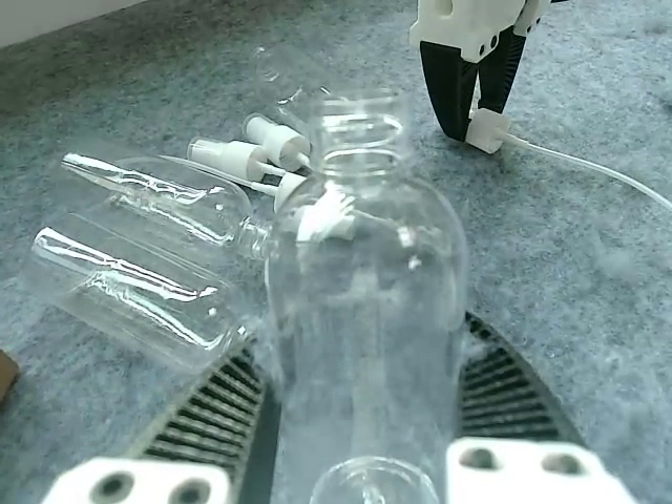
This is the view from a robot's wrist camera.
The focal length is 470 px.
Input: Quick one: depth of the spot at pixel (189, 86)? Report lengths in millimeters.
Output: In camera coordinates, the spot at pixel (189, 86) has a depth of 332mm.
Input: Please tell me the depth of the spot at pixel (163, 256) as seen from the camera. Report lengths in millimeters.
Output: The distance from the camera to the spot at pixel (163, 256) is 240mm.
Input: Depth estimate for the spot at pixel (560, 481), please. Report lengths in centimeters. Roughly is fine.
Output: Measured from the camera, the spot at pixel (560, 481) is 7cm away.
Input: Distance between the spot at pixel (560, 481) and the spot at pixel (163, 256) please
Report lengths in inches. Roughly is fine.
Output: The straight-line distance between the spot at pixel (560, 481) and the spot at pixel (163, 256) is 8in.
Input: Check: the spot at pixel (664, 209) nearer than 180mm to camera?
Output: No.
